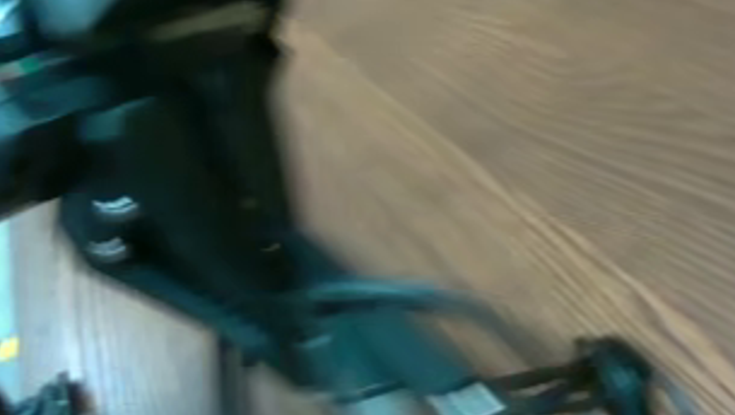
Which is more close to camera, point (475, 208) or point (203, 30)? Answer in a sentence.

Point (203, 30) is nearer.

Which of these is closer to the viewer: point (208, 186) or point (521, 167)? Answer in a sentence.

Point (208, 186) is nearer the lens.

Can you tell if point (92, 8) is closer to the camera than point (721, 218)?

yes

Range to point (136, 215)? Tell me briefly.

Roughly 19.7 centimeters.

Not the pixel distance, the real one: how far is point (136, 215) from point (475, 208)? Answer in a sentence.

I'd say 39.4 centimeters.

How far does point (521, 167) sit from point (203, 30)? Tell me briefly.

Looks like 40.5 centimeters.

